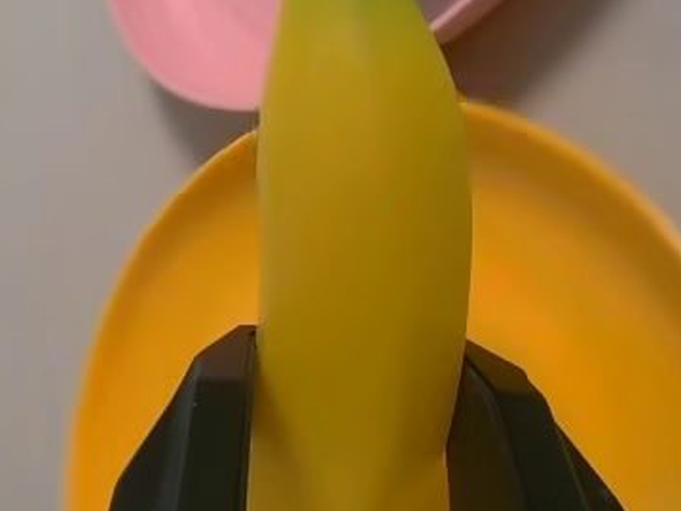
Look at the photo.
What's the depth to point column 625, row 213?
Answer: 0.132 m.
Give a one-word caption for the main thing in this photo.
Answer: Banana
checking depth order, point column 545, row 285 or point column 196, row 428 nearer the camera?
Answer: Point column 196, row 428.
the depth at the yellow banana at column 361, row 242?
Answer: 0.101 m.
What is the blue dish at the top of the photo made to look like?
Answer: The dish is pink, not blue.
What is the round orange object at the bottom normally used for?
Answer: It looks like a plate, which is normally used for serving food.
